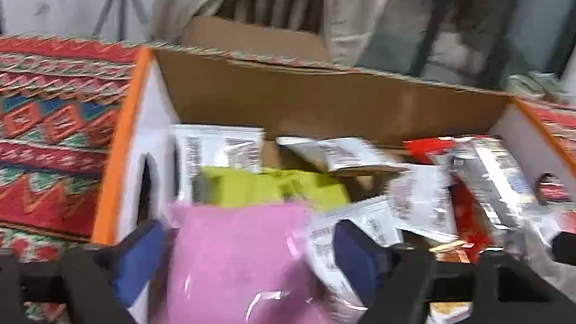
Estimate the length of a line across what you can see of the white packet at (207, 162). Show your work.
Physical span ≈ 5.4 cm
Opposite edges: (178, 162), (261, 162)
Span in pixels = 261 − 178 = 83 px
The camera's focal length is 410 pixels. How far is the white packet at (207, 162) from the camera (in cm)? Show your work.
Depth = focal length × physical span / span in pixels = 410 × 5.4 / 83 = 26.7 cm
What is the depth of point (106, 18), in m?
1.564
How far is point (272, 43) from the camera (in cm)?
100.2
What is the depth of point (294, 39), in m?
1.049
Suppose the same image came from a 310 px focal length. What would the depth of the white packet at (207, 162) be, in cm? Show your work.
Depth = focal length × physical span / span in pixels = 310 × 5.4 / 83 = 20.2 cm
